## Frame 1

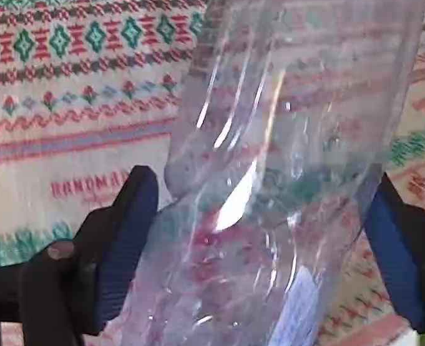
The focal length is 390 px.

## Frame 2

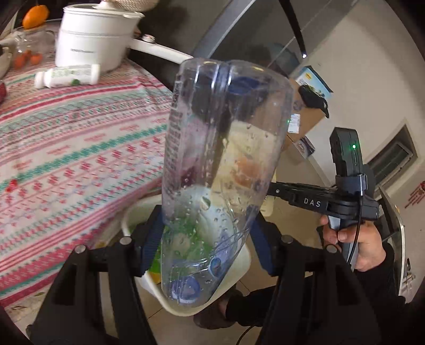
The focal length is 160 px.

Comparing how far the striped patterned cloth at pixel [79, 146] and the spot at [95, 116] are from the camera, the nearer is the striped patterned cloth at pixel [79, 146].
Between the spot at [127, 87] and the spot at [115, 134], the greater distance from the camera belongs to the spot at [127, 87].
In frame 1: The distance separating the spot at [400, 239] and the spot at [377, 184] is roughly 23 millimetres.
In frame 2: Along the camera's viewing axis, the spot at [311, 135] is 2092 millimetres out.
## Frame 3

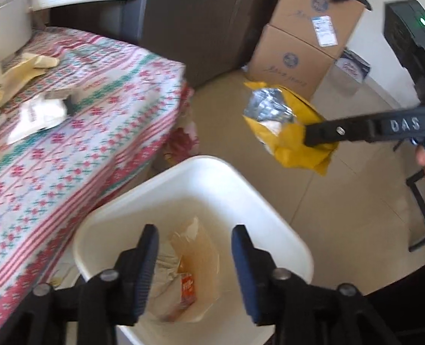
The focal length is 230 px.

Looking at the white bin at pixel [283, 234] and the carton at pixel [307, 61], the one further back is the carton.
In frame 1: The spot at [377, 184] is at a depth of 104 millimetres.
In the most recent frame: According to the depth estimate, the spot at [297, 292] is 67 millimetres from the camera.
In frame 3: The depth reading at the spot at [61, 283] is 188 millimetres.
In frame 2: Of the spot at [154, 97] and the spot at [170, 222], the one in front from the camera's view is the spot at [170, 222].
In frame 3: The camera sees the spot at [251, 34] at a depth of 887 millimetres.
